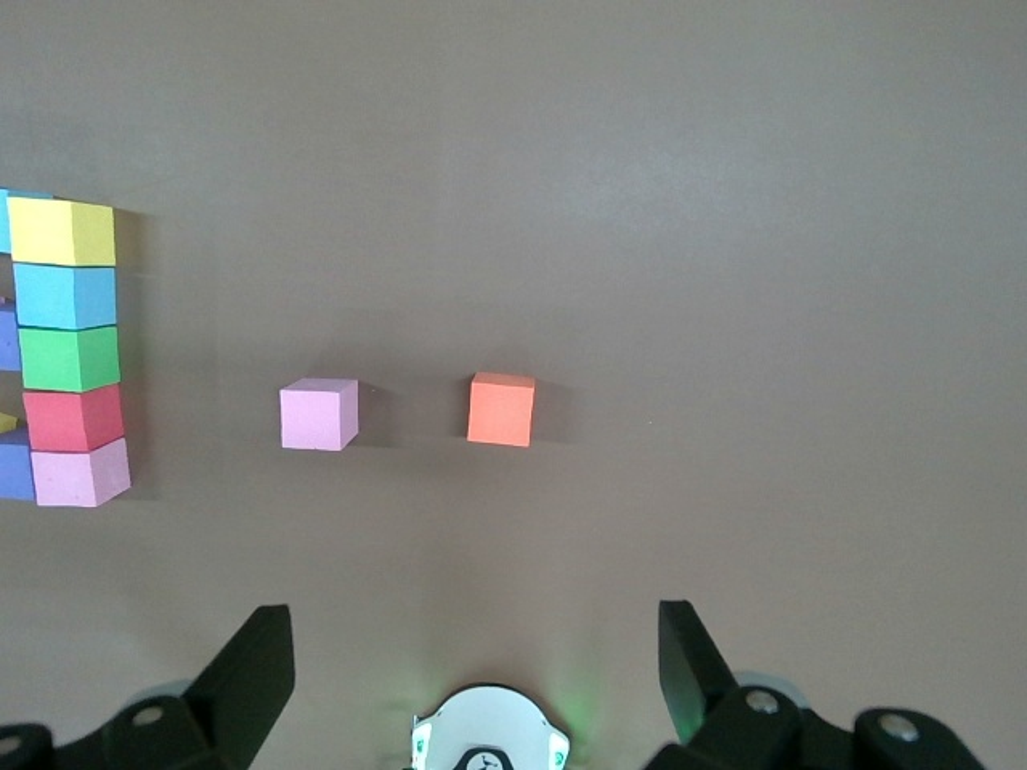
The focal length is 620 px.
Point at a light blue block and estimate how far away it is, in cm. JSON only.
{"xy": [58, 297], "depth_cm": 60.0}
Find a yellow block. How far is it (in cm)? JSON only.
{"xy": [69, 233], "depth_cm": 58.6}
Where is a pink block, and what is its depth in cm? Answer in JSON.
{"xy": [76, 480], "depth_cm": 63.7}
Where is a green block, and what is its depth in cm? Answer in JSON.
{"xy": [73, 361], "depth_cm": 61.3}
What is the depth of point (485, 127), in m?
0.609
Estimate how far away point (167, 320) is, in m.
0.662
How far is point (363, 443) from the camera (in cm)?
68.3
